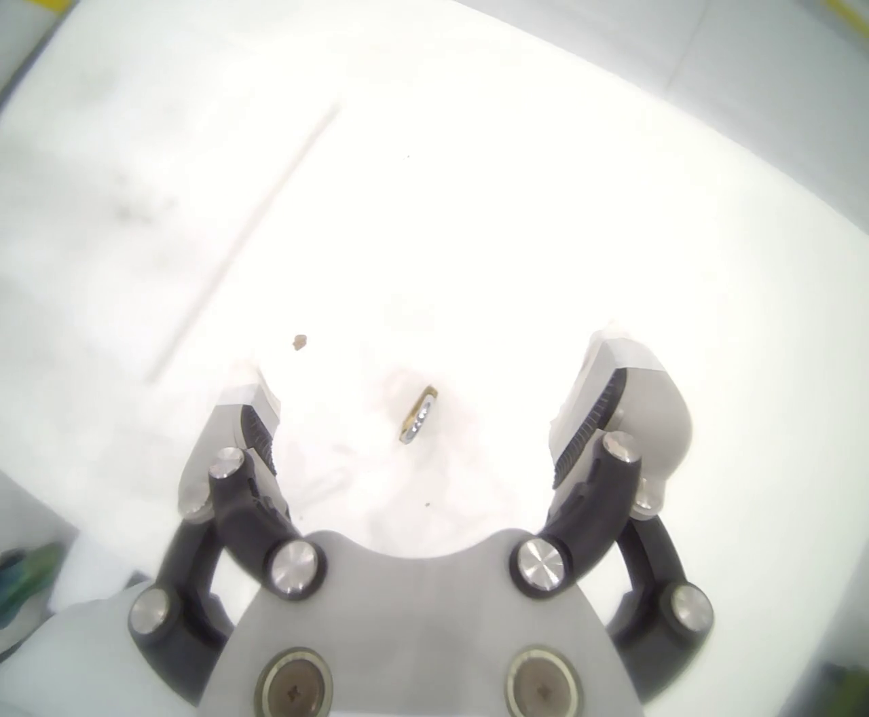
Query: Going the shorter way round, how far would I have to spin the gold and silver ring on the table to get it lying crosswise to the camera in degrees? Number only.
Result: 59
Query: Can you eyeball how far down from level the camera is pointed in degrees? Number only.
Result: 88
